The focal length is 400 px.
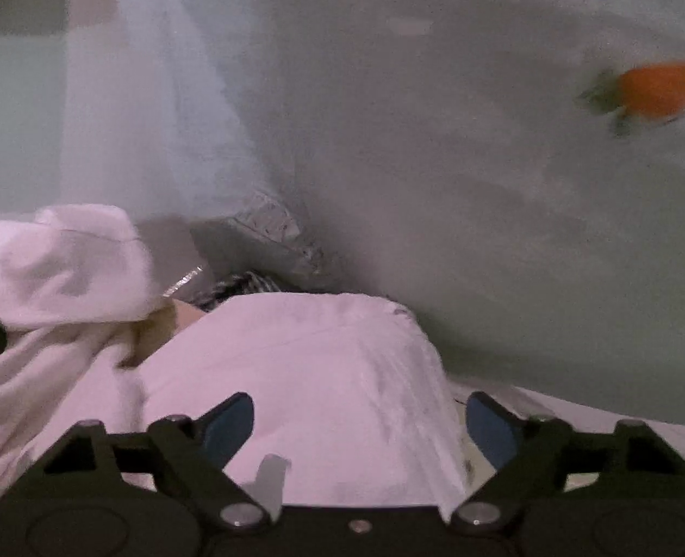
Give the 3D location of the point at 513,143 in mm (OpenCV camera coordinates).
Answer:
(94, -77, 203)

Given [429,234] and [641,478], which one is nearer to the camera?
[641,478]

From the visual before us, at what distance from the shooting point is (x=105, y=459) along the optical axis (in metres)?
0.07

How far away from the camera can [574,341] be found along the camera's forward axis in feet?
0.80

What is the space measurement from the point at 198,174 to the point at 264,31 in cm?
16.3

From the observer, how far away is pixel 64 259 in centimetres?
22.1

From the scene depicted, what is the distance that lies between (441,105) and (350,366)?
6.50 inches

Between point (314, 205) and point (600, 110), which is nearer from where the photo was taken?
point (600, 110)

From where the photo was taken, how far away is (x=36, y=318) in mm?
194

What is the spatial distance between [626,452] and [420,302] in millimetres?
267

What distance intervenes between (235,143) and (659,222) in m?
0.34

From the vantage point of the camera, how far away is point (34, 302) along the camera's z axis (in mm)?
199

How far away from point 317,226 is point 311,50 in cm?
16.0

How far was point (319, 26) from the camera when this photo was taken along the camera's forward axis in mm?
242

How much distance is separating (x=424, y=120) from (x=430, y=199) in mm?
55

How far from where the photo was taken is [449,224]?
265 millimetres

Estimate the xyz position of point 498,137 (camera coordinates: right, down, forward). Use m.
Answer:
(0.087, -0.081, 0.208)

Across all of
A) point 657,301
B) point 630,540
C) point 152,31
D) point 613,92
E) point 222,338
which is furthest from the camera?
point 152,31

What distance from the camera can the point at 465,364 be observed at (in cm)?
33.7

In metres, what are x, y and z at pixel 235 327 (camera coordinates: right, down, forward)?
(-0.073, 0.032, 0.267)

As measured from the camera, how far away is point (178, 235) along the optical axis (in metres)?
0.41

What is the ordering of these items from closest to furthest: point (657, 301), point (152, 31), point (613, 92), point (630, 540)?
point (630, 540) < point (613, 92) < point (657, 301) < point (152, 31)

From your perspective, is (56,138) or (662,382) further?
(56,138)
